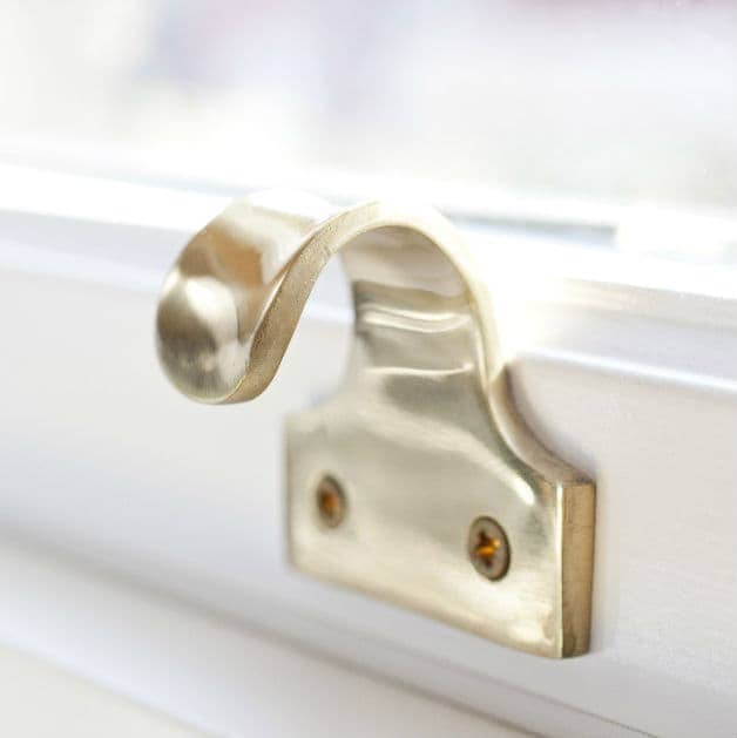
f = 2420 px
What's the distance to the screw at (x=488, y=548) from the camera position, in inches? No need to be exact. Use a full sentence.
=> By my estimate, the screw at (x=488, y=548) is 10 inches from the camera.
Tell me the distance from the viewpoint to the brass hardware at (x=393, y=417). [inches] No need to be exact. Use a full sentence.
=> By my estimate, the brass hardware at (x=393, y=417) is 10 inches from the camera.
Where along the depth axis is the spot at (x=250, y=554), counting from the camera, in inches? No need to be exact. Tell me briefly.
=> The depth at the spot at (x=250, y=554) is 11 inches.
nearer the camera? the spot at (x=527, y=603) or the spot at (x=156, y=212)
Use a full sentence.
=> Checking the spot at (x=527, y=603) against the spot at (x=156, y=212), the one with less depth is the spot at (x=527, y=603).
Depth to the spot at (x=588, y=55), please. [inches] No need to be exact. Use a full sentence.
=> Seen from the camera, the spot at (x=588, y=55) lies at a depth of 10 inches.
